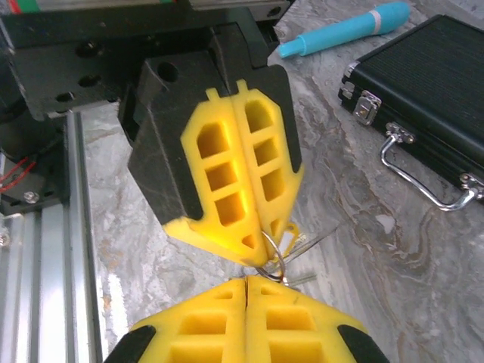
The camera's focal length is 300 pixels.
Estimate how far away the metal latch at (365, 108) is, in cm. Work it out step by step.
Real span ≈ 3.7 cm
Edge pixels: (360, 121), (373, 94)
Span in the image = √((373 - 360)² + (121 - 94)²) = 30 px
Distance = focal length · real span / span in the image = 300 · 3.7 / 30 = 37.0 cm
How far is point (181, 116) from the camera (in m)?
0.09
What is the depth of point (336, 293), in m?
0.27
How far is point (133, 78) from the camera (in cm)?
9.6
